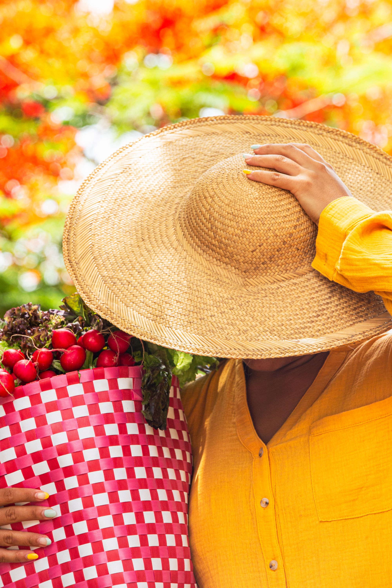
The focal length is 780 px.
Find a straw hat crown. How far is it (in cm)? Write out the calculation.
Position in the image: (245, 224)
Opposite edges: (186, 196), (312, 257)
Size in pixels = √((312 − 186)² + (257 − 196)²) = 140 px
Physical size ≈ 19.0 cm
Depth = focal length × physical size ÷ size in pixels = 780 × 19.0 ÷ 140 = 105.9 cm
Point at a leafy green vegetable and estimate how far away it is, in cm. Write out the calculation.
Position in the image: (156, 391)
Opposite edges: (154, 355), (157, 428)
Size in pixels = √((157 − 154)² + (428 − 355)²) = 73 px
Physical size ≈ 9.9 cm
Depth = focal length × physical size ÷ size in pixels = 780 × 9.9 ÷ 73 = 105.8 cm
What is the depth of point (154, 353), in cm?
110.2
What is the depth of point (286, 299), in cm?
104.2
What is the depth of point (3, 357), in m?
1.058
